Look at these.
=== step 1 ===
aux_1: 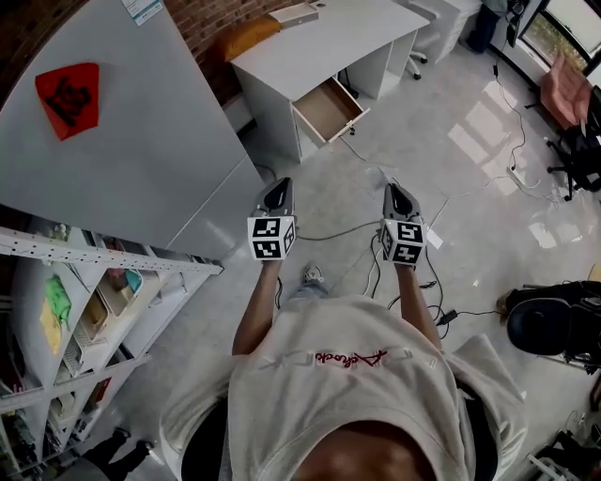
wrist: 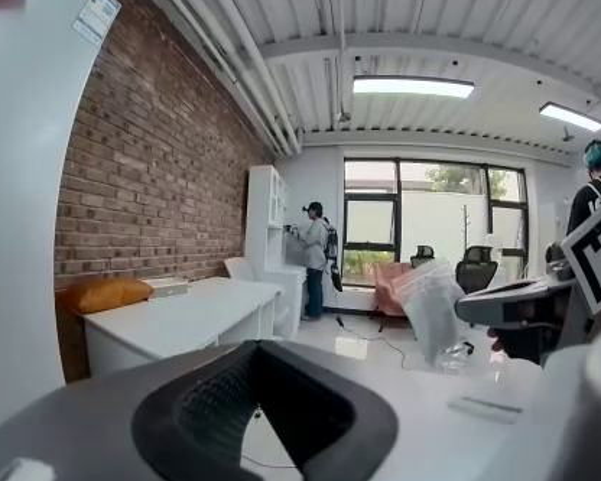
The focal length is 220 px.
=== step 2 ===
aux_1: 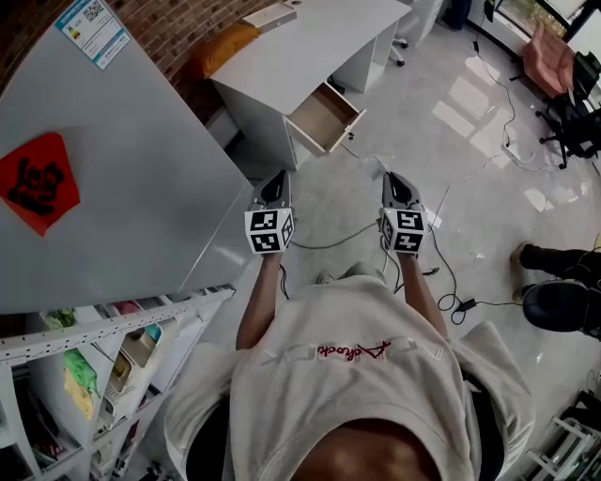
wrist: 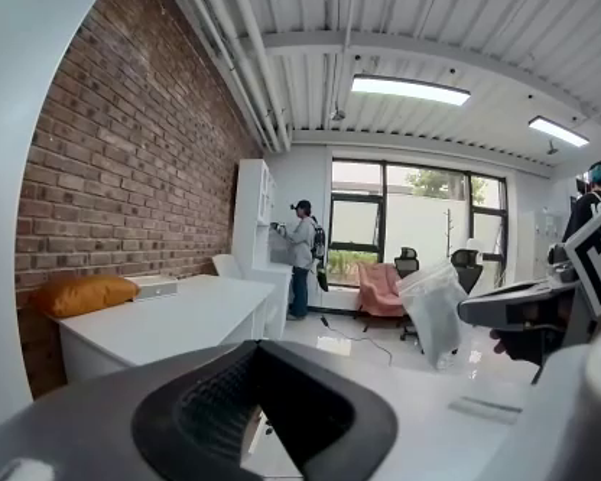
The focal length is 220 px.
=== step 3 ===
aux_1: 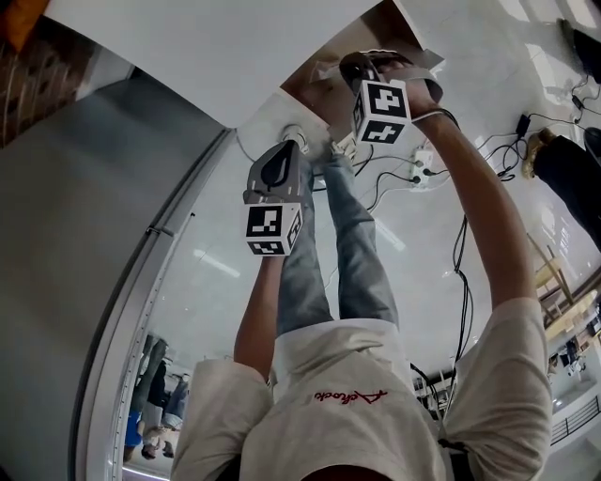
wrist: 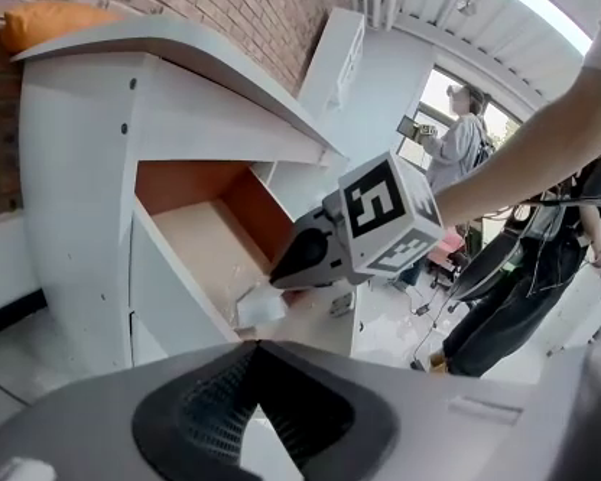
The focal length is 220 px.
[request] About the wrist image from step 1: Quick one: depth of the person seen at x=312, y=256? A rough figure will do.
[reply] 3.0 m
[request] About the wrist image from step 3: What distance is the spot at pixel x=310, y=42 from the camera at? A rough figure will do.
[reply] 1.4 m
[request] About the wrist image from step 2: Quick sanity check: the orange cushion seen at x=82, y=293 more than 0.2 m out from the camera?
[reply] Yep
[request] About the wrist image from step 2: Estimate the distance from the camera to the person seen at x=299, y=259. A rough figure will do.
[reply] 2.9 m
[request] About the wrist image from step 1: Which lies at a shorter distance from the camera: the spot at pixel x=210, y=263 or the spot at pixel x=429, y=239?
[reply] The spot at pixel x=210, y=263
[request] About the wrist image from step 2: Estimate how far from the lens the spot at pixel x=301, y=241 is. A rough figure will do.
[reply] 2.9 m
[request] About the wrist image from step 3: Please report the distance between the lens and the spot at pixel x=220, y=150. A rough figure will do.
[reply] 0.2 m
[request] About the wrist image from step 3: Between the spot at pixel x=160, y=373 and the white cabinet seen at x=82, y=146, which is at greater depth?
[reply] The white cabinet seen at x=82, y=146
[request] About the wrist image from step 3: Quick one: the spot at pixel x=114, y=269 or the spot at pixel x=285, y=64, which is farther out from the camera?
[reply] The spot at pixel x=285, y=64
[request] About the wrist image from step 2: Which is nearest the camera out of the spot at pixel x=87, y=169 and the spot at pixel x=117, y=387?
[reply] The spot at pixel x=117, y=387
